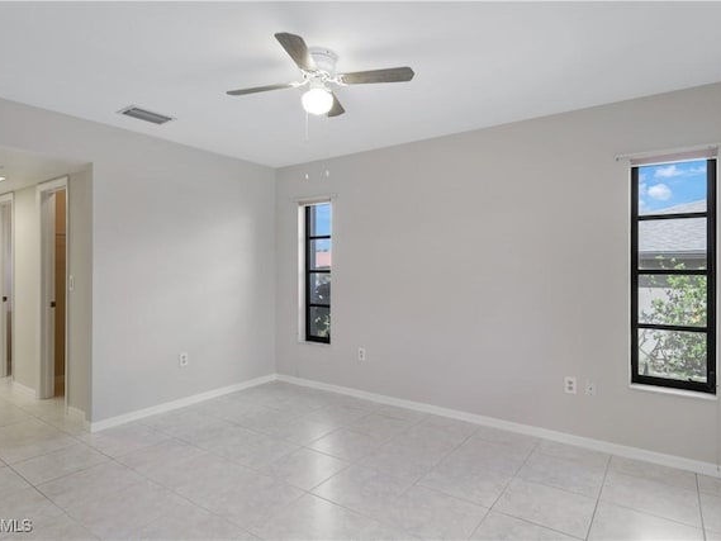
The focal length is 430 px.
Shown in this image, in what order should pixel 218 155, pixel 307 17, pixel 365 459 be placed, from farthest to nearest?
pixel 218 155, pixel 365 459, pixel 307 17

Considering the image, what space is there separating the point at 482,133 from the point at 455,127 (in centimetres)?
25

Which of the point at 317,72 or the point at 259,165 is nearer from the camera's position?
the point at 317,72

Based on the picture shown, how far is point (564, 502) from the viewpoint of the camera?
8.37 feet

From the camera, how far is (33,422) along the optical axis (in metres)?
3.72

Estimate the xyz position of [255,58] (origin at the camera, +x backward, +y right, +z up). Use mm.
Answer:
(-2521, -629, 1262)

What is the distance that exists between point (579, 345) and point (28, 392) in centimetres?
548

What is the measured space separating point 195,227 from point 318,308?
167cm

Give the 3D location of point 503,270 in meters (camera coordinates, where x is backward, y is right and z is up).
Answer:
(-3.70, 1.23, 0.00)

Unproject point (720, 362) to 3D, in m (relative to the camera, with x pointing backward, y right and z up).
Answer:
(-2.88, 2.38, -0.61)

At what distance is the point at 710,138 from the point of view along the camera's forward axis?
2915 millimetres

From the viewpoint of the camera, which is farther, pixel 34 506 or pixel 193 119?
pixel 193 119

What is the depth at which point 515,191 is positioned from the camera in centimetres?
366

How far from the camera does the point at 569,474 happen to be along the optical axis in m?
2.89

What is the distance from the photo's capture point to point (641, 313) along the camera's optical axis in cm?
324

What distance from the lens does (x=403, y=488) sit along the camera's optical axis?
2.68m

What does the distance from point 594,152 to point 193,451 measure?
3800 mm

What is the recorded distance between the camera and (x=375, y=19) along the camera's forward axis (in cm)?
215

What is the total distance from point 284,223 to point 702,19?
4.09 meters

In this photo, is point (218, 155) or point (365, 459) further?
point (218, 155)

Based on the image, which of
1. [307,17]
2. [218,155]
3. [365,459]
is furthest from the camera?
[218,155]

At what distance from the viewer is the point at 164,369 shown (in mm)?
4088

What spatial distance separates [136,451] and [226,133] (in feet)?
9.08
